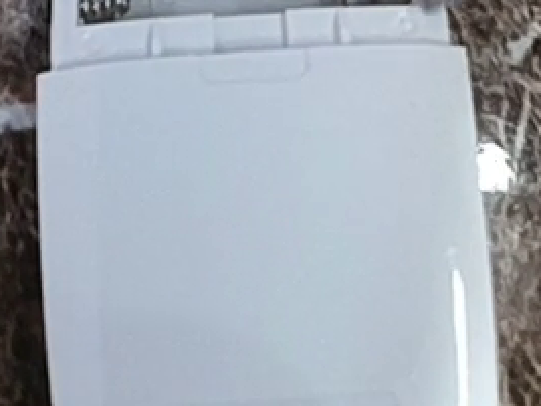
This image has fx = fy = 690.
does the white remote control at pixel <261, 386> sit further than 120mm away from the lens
no

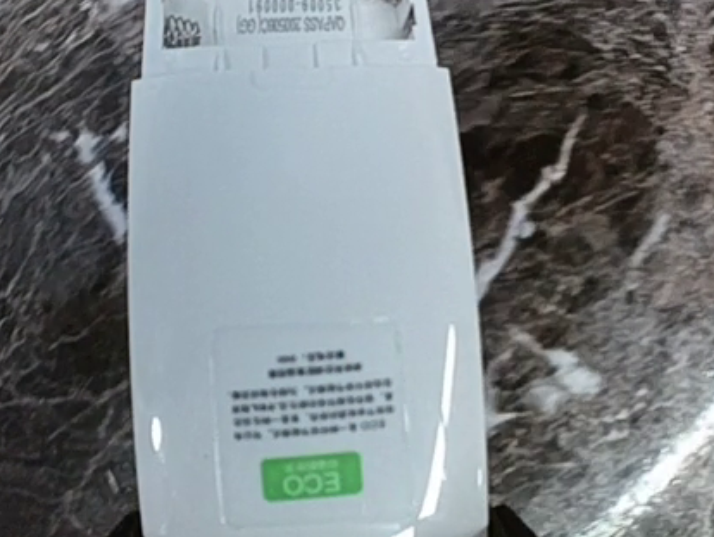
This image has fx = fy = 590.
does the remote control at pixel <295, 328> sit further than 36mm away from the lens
yes

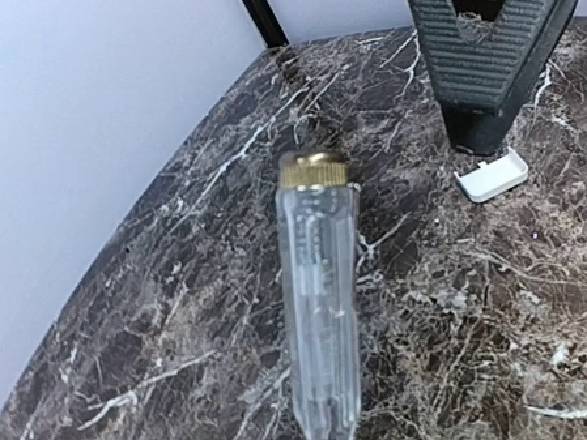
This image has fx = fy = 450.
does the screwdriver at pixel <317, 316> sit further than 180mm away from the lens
no

